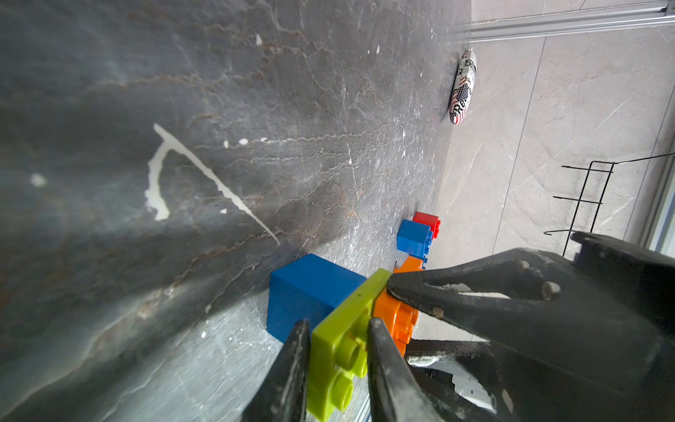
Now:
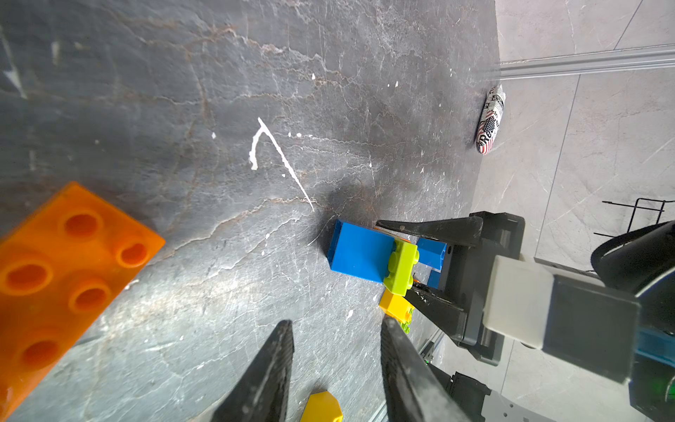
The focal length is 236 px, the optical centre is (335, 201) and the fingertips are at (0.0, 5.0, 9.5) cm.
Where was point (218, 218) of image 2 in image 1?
[95, 326]
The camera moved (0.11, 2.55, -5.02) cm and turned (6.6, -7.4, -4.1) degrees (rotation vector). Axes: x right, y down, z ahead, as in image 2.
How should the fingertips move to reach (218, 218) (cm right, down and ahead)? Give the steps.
Match in image 1: (95, 326)
Lens distortion: small
Corrected for the turn = (95, 326) rotated by (-6.6, 7.4, 4.1) degrees = (130, 330)
Parallax in y = 330 - 218 = 112 px
Pixels from centre = 330 - 201 = 129 px
Depth = (focal length × move down - pixels from centre × move ahead) / parallax = (236 × 2.55 - 129 × (-5.02)) / 112 = (601.8 - (-647.58)) / 112 = 1249.38 / 112 = 11.2 cm
Right of the camera = (x - centre x) × depth / focal length = (218 - 335) × 11.2 / 236 = -5.6 cm
Down from the camera = (y - centre y) × depth / focal length = (218 - 201) × 11.2 / 236 = 0.8 cm
From the fingertips = (right, down, depth) - fingertips = (-5.6, 0.8, 11.2) - (0.0, 5.0, 9.5) = (-5.6, -4.2, 1.7) cm
Would the fingertips close on that exact spot? no
